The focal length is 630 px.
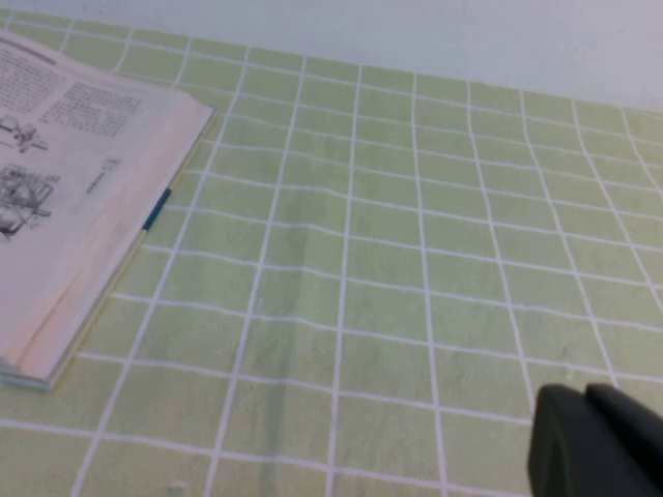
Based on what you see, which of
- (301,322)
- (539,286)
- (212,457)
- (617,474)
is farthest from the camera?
(539,286)

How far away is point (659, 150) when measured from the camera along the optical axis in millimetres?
529

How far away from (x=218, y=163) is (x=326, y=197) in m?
0.08

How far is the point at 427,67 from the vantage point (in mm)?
561

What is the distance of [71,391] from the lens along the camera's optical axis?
0.27m

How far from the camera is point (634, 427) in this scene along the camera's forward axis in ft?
0.32

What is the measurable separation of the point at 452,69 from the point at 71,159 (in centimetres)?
33.9

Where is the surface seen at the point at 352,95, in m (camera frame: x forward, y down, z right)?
(0.521, -0.138, 0.019)

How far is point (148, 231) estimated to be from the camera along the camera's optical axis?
357mm

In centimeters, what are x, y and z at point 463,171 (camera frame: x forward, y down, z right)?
(46.1, -6.6, 9.8)

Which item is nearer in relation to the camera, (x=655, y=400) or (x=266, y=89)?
(x=655, y=400)

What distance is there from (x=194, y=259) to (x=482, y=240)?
180 mm

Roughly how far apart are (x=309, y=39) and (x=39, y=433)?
0.41 meters

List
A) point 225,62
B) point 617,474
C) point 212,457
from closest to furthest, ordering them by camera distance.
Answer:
point 617,474 < point 212,457 < point 225,62

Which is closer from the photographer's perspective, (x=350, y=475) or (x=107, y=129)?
(x=350, y=475)

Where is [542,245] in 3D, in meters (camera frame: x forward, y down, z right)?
(0.407, -0.010, 0.137)

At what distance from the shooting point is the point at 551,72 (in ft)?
1.84

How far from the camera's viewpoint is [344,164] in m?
0.44

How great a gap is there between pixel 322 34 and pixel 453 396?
1.190 feet

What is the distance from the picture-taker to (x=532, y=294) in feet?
1.21

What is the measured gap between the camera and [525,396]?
310mm

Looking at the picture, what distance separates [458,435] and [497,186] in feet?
0.73

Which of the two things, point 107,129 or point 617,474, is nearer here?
point 617,474
